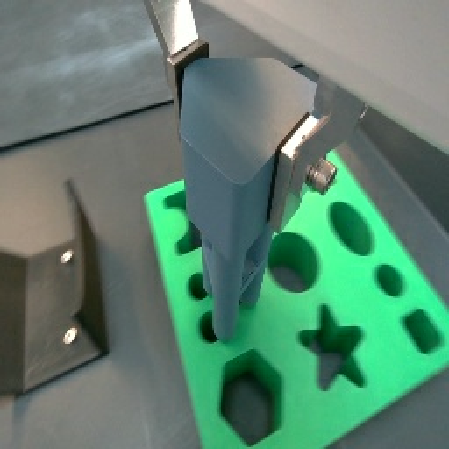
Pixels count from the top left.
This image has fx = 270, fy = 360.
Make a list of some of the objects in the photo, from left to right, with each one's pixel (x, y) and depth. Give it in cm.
- black metal bracket: [51, 307]; 29.3 cm
- green shape sorting board: [344, 323]; 23.8 cm

